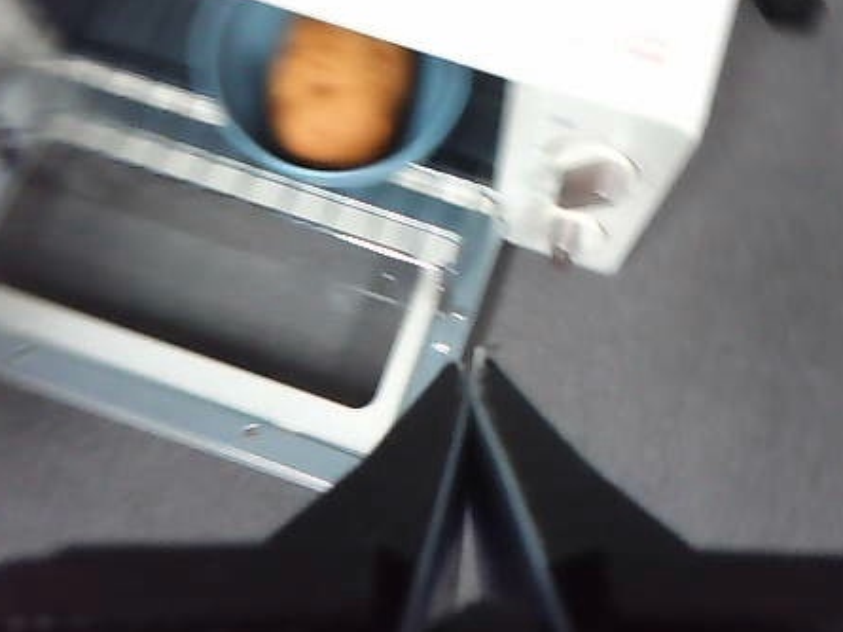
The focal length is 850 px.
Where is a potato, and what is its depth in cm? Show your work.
Position in the image: (334, 91)
Edges: (267, 77), (399, 119)
Apparent size = √((399 - 267)² + (119 - 77)²) = 139 px
Actual size ≈ 6.6 cm
Depth = focal length · actual size / apparent size = 850 · 6.6 / 139 = 40.4 cm
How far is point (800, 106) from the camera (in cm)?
55.0
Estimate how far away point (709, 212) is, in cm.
52.0
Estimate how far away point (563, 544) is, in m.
0.079
